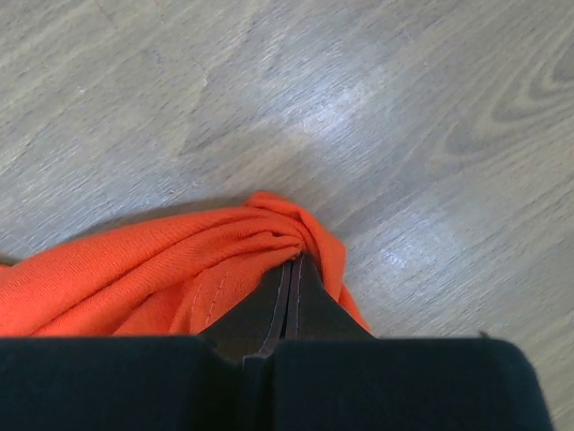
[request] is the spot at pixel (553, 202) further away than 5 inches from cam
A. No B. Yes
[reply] B.
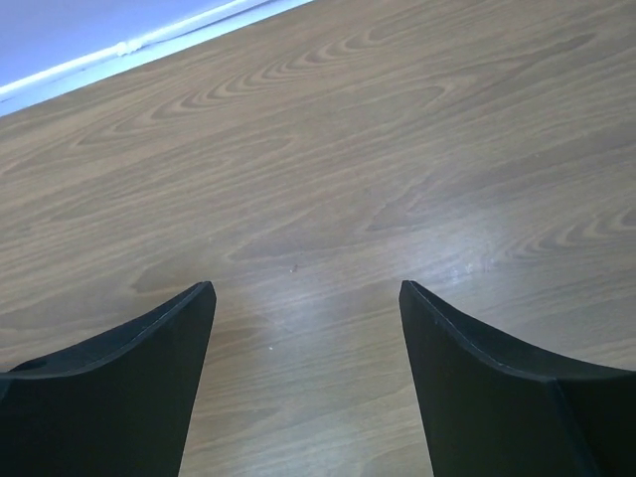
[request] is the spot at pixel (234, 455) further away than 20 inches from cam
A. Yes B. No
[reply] B.
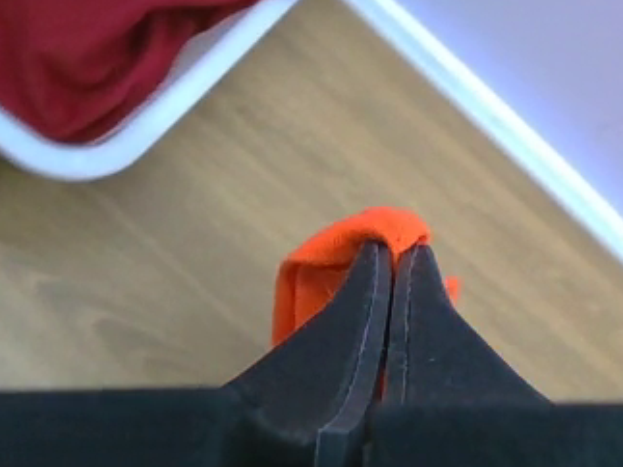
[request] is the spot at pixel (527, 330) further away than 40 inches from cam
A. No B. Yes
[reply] A.
